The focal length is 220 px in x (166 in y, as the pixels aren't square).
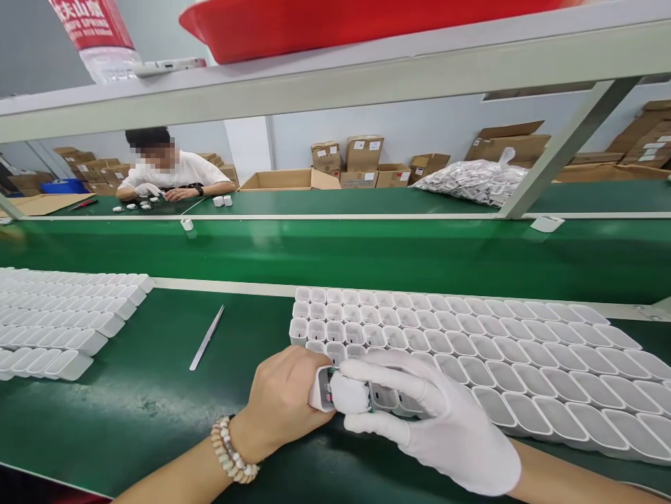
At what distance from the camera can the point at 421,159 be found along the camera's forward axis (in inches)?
132.66

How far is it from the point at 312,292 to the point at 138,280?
15.62 inches

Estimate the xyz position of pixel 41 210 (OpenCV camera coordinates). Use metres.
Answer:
(-1.640, -0.316, 0.853)

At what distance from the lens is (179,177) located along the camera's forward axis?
3.225 feet

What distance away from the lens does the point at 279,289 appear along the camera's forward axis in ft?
1.378

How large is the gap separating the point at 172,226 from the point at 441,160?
3383 mm

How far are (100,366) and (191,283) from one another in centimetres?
23.9

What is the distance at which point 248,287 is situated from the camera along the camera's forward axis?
0.407 m

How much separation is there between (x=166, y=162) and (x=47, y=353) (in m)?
1.012

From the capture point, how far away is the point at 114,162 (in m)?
3.055

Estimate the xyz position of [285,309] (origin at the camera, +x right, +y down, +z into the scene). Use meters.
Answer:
(-0.098, 0.151, 0.435)

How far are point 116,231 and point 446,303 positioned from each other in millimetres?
1441

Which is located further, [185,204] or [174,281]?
[185,204]

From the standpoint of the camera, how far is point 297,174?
4.793 feet

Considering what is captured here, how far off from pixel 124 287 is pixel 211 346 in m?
0.276

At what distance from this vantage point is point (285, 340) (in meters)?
0.375

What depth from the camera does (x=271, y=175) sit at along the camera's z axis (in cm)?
144.9

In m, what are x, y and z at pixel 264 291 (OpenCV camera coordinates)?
(-0.136, 0.102, 0.414)

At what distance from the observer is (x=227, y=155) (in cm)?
299.6
